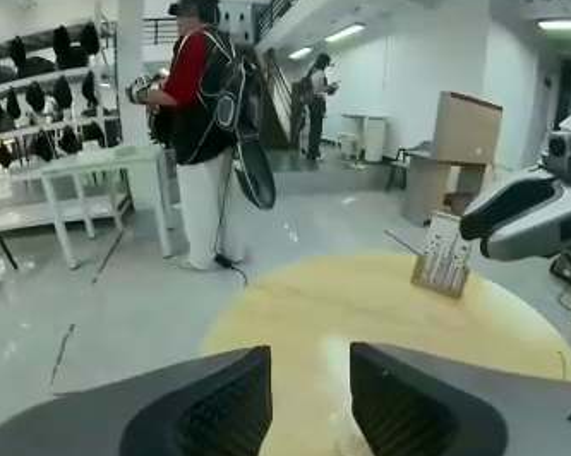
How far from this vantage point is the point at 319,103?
3869 mm

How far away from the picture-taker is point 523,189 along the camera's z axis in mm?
181

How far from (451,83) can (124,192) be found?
14.202 feet

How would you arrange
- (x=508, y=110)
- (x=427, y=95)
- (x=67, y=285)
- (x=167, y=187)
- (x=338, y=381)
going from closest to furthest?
(x=338, y=381) < (x=67, y=285) < (x=167, y=187) < (x=508, y=110) < (x=427, y=95)

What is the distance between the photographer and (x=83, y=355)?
1.032 m

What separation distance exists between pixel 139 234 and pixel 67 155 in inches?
35.89

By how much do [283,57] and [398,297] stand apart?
7034 millimetres

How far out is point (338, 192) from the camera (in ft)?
11.491

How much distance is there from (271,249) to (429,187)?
1.667 meters

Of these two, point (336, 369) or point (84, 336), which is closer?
point (336, 369)

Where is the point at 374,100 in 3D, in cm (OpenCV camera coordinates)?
(163.4, -238.5, 433.9)

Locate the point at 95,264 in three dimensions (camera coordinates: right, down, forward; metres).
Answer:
(-1.426, 0.278, 1.713)

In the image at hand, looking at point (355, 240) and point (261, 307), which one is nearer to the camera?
point (261, 307)

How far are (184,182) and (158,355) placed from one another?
2.985 feet

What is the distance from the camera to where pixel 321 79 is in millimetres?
3672

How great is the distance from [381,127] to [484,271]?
3131 mm

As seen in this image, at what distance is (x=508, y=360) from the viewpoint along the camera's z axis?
281 mm

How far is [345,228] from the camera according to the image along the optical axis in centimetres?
244.9

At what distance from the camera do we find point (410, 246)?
2.156m

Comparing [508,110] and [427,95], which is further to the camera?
[427,95]

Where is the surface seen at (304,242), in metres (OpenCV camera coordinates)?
(0.159, 0.124, 2.181)

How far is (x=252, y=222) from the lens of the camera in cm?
251.7

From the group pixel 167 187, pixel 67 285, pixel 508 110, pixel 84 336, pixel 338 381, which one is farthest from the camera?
pixel 508 110
